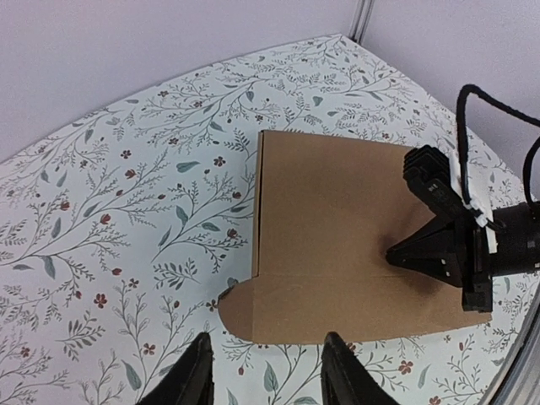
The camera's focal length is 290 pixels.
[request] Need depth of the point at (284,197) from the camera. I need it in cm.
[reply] 29.1
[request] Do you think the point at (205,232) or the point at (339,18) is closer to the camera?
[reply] point at (205,232)
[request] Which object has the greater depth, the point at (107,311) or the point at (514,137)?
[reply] point at (514,137)
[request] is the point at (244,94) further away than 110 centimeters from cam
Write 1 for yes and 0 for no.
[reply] 0
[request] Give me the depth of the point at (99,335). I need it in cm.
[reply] 25.1
